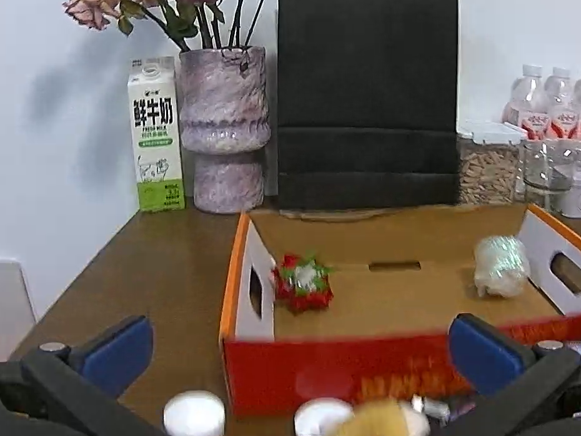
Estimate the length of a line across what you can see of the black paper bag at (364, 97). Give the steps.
True span ≈ 25.6 cm
Endpoints: (276, 99), (457, 96)
Apparent span = √((457 − 276)² + (99 − 96)²) = 181 px
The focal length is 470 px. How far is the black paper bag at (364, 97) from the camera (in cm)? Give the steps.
Depth = focal length × true span / apparent span = 470 × 25.6 / 181 = 66.5 cm
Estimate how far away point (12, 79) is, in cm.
75.1
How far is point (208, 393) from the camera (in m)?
0.333
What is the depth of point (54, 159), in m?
0.801
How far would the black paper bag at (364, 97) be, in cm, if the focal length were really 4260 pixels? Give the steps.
Depth = focal length × true span / apparent span = 4260 × 25.6 / 181 = 602.5 cm
